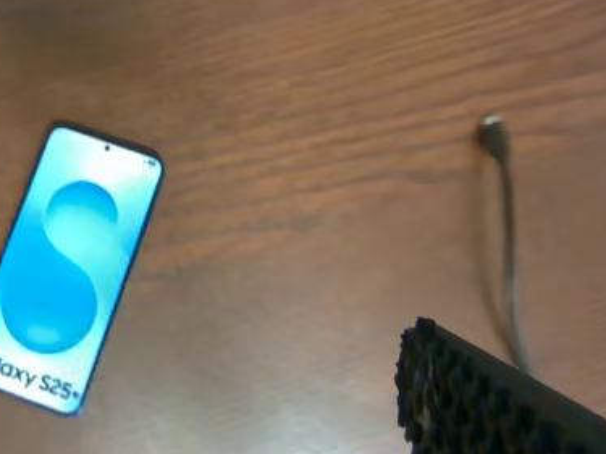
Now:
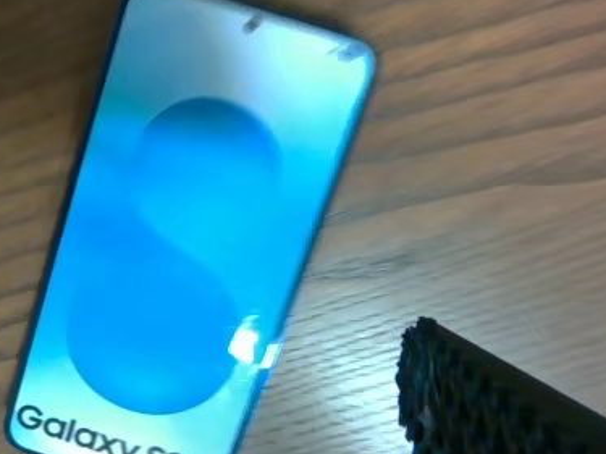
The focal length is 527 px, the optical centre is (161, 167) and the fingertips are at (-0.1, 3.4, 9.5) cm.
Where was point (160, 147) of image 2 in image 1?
[60, 205]
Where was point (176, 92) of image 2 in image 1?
[70, 178]
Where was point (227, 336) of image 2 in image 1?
[89, 308]
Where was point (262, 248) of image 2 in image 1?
[107, 258]
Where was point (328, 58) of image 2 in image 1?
[142, 164]
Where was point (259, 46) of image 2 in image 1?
[110, 157]
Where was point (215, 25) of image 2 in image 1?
[90, 147]
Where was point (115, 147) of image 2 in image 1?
[38, 205]
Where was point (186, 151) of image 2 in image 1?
[72, 206]
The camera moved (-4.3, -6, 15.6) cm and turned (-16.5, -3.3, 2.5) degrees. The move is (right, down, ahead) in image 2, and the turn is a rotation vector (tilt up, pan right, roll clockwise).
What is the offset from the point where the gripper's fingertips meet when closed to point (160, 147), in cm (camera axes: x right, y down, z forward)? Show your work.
In image 1: (60, 205)
Lens distortion: small
Without the rotation = (60, 205) rotated by (16.5, 3.3, -2.5) degrees = (88, 56)
Parallax in y = 56 - 147 = -91 px
Pixels from centre = 56 - 167 = -111 px
Depth = (focal length * move down - pixels from centre * move ahead) / parallax = (527 * (-6) - (-111) * 15.6) / (-91) = (-3162 - (-1731.6)) / (-91) = -1430.4 / (-91) = 15.7 cm
Right of the camera = (x - centre x) * depth / focal length = (160 - 161) * 15.7 / 527 = 0.0 cm
Down from the camera = (y - centre y) * depth / focal length = (147 - 167) * 15.7 / 527 = -0.6 cm
Offset = (right, down, depth) - fingertips = (0.0, -0.6, 15.7) - (-0.1, 3.4, 9.5) = (0.1, -4.0, 6.2) cm
Would the fingertips close on that exact spot? no
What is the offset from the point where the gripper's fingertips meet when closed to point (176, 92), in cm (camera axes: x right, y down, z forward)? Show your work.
In image 1: (70, 178)
Lens distortion: small
Without the rotation = (70, 178) rotated by (16.5, 3.3, -2.5) degrees = (96, 27)
Parallax in x = 96 - 176 = -80 px
Pixels from centre = 96 - 161 = -65 px
Depth = (focal length * move right - pixels from centre * move ahead) / parallax = (527 * (-4.3) - (-65) * 15.6) / (-80) = (-2266.1 - (-1014)) / (-80) = -1252.1 / (-80) = 15.7 cm
Right of the camera = (x - centre x) * depth / focal length = (176 - 161) * 15.7 / 527 = 0.4 cm
Down from the camera = (y - centre y) * depth / focal length = (92 - 167) * 15.7 / 527 = -2.2 cm
Offset = (right, down, depth) - fingertips = (0.4, -2.2, 15.7) - (-0.1, 3.4, 9.5) = (0.5, -5.6, 6.2) cm
Would the fingertips close on that exact spot? no
